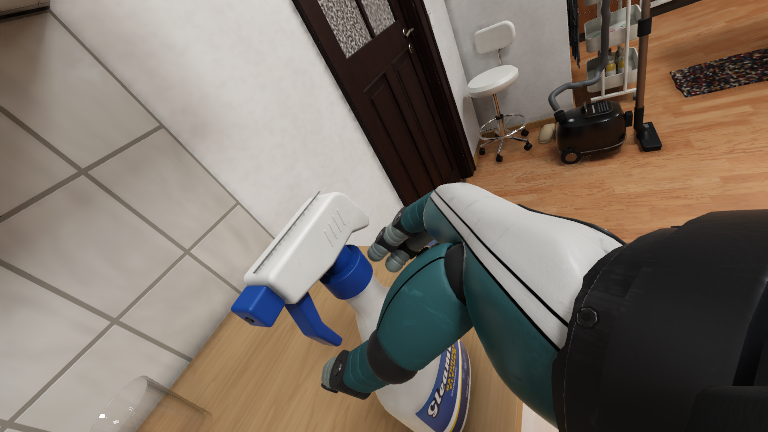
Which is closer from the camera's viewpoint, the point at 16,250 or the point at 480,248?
the point at 480,248

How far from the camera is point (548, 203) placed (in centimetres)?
159.9

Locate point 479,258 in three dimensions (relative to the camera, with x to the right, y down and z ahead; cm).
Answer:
(2.6, 1.2, 7.5)

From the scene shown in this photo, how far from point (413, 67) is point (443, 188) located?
67.90 inches

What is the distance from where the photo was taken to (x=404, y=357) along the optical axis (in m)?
0.096

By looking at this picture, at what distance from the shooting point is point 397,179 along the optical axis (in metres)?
1.190

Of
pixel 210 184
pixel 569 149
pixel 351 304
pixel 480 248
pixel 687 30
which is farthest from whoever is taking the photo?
pixel 687 30

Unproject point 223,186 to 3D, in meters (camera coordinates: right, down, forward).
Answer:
(-0.361, -0.066, 0.618)

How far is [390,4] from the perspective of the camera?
56.86 inches

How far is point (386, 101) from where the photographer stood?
4.401 feet

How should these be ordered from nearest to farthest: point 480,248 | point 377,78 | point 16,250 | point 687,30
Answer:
1. point 480,248
2. point 16,250
3. point 377,78
4. point 687,30

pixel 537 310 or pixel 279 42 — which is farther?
pixel 279 42

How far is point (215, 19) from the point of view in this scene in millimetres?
632

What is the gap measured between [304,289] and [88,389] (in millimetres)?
566

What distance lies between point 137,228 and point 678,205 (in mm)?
1947

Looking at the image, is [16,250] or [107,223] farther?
[107,223]

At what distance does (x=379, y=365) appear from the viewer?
0.332 feet

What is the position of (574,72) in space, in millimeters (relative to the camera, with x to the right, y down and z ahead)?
(1801, -1357, 2594)

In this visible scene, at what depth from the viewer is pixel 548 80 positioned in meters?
1.964

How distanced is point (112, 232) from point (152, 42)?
0.371 m

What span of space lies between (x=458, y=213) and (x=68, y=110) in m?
0.643

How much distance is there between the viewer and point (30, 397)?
387mm

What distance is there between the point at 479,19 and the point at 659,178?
1450mm
